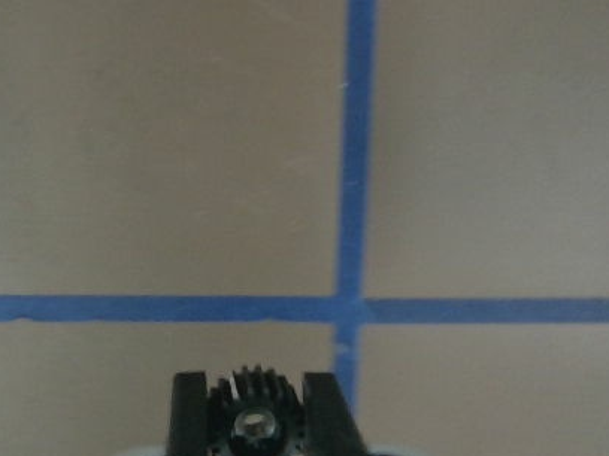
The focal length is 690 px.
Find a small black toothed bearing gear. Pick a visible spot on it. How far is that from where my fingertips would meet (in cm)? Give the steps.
Where the fingertips would meet: pixel (254, 416), depth ≈ 16.0 cm
Small black toothed bearing gear: pixel (254, 404), depth ≈ 14.1 cm
Ahead = object depth - fingertip depth = 14.1 - 16.0 = -1.9 cm
Right of the fingertips ≈ -0.1 cm
Down from the fingertips ≈ -0.9 cm
Straight-line distance = √(ahead² + right² + down²) = √((-1.9)² + (-0.1)² + (-0.9)²) = 2.1 cm
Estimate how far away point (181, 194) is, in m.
0.240
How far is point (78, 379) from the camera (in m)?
0.250
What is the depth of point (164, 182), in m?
0.238
